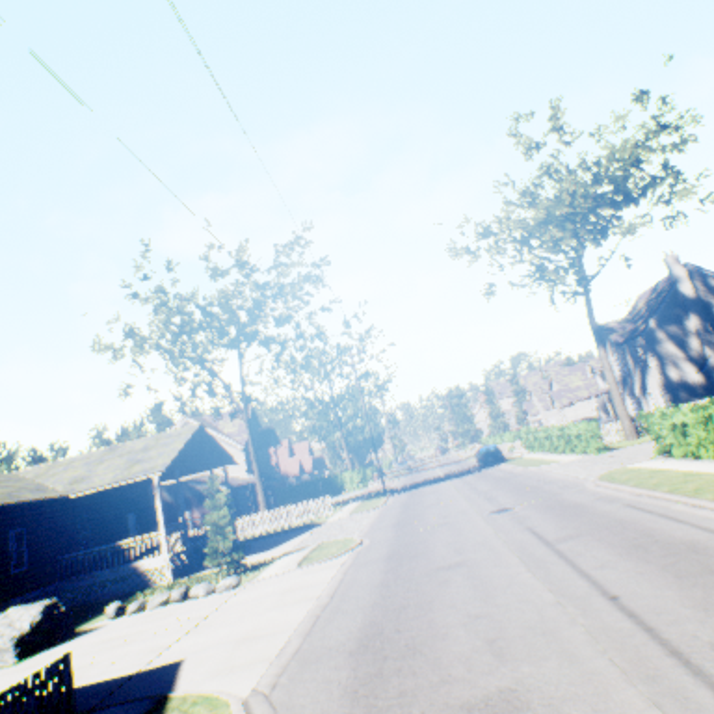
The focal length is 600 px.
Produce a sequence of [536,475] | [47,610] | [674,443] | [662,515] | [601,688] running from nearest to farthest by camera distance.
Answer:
[601,688] → [662,515] → [47,610] → [674,443] → [536,475]

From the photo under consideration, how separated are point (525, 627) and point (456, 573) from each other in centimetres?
479

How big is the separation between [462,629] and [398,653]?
1083 millimetres

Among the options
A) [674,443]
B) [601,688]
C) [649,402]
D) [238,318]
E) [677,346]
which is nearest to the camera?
[601,688]

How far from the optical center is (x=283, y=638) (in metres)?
12.2

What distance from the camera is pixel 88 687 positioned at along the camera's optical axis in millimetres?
12477

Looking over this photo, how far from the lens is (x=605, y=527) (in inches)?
587

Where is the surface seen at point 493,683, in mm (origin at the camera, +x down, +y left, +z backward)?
(3743, -1592, -7672)

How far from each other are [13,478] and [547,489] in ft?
81.9

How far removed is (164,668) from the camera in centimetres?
1226

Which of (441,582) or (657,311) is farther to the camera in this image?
(657,311)

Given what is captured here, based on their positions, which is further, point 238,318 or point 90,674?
point 238,318

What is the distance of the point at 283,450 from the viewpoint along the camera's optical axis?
7843 cm

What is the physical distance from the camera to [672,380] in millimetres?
46754

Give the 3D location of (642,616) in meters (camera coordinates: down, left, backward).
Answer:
(3.34, -3.77, -8.56)

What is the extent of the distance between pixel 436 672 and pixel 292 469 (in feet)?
223

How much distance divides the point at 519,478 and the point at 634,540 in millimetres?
19878

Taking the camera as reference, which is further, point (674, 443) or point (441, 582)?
point (674, 443)

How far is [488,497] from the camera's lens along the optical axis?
90.4 feet

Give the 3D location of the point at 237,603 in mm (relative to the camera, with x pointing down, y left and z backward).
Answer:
(6520, 3286, -17264)

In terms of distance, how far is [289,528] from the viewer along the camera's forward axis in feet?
127

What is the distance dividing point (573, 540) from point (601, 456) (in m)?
20.7

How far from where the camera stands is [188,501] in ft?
161
